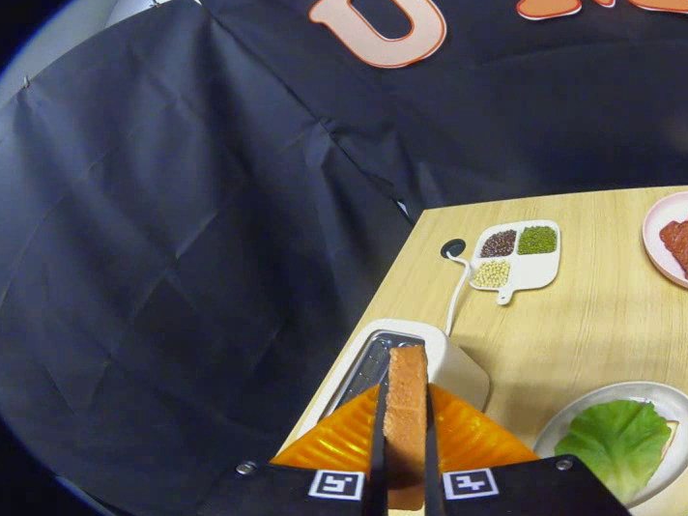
distance camera to the white toaster at (456,362) = 0.28 m.
the surface at (358,95) depth value = 0.76 m.
depth of the surface at (617,348) = 0.26 m.
closer: the surface at (657,163) or the wooden table at (610,326) = The wooden table at (610,326).
